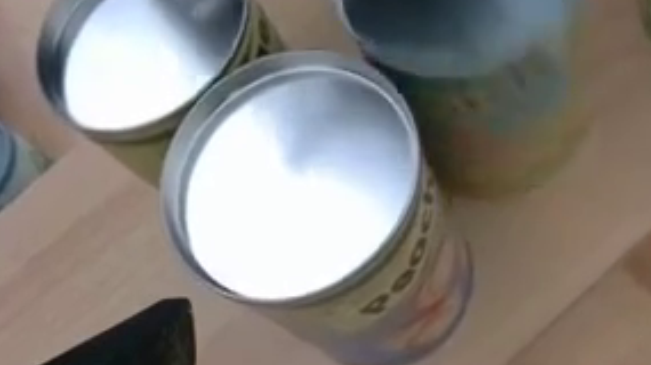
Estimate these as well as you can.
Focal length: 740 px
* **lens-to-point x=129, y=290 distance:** 30.2 centimetres
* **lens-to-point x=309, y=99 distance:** 19.2 centimetres
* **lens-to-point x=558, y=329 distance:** 38.3 centimetres
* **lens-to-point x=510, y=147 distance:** 23.1 centimetres
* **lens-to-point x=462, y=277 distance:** 23.9 centimetres
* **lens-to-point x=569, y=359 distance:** 37.6 centimetres
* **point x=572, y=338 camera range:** 38.0 centimetres
